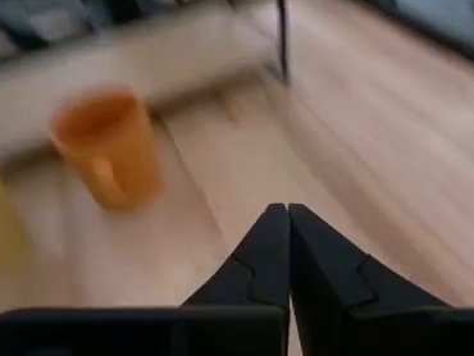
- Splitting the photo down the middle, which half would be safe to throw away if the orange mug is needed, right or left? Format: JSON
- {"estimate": "right"}
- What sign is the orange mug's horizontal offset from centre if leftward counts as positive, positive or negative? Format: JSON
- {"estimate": "positive"}
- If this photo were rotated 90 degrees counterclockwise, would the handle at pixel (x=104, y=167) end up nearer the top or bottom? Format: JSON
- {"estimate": "bottom"}
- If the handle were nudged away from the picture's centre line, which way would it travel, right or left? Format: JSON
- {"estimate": "left"}
